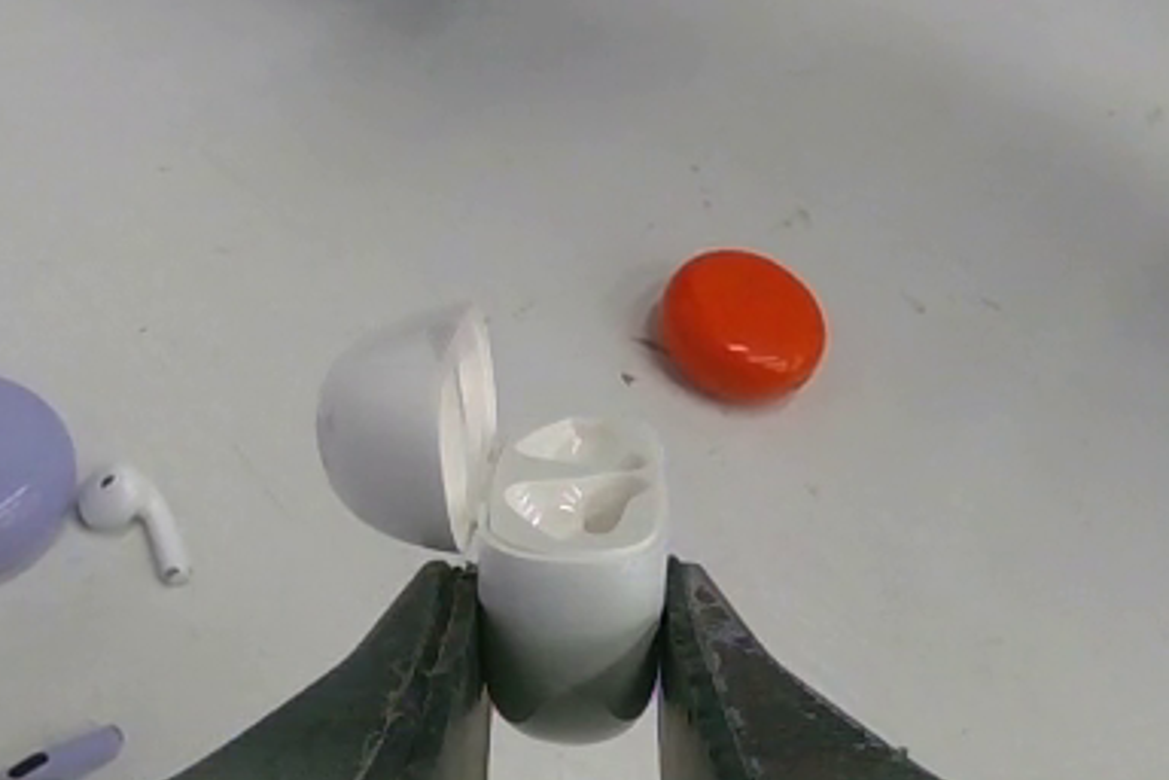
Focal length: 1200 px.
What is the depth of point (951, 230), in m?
0.419
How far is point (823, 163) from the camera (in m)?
0.423
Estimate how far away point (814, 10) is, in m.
0.482
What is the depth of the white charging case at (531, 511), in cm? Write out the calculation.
Real size ≈ 4.7 cm
Edge pixels: (394, 328), (653, 674)
Apparent size = √((653 - 394)² + (674 - 328)²) = 432 px
Distance from the camera = focal length · real size / apparent size = 1200 · 4.7 / 432 = 13.1 cm
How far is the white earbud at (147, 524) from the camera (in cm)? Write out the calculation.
Real size ≈ 2.8 cm
Edge pixels: (85, 481), (185, 551)
Apparent size = √((185 - 85)² + (551 - 481)²) = 122 px
Distance from the camera = focal length · real size / apparent size = 1200 · 2.8 / 122 = 27.5 cm
